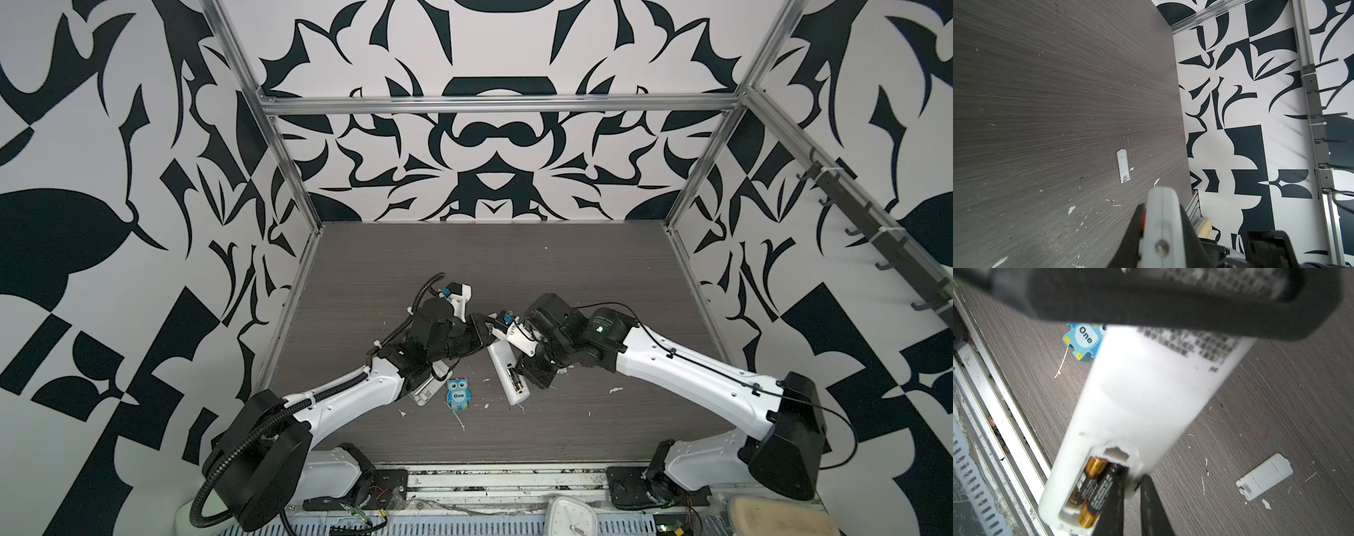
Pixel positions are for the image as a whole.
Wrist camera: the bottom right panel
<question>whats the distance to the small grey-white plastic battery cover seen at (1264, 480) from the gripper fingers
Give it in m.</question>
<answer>around 0.209 metres</answer>
